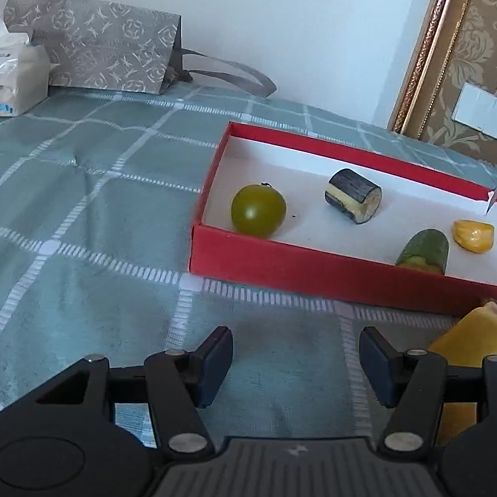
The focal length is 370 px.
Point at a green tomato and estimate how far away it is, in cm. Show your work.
Pixel: (257, 211)
Edges: (231, 204), (285, 214)
Size in the image = sqrt((285 - 231)^2 + (214 - 204)^2) = 55 px
True size: about 3.5 cm
Distance from the camera = focal length * true size / size in the image = 370 * 3.5 / 55 = 23.5 cm
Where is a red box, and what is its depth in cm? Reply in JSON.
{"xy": [222, 253], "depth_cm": 19.0}
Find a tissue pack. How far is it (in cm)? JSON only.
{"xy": [1, 82], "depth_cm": 27.8}
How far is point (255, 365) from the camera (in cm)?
16.5
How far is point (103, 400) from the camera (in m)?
0.072
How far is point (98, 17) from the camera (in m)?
0.372
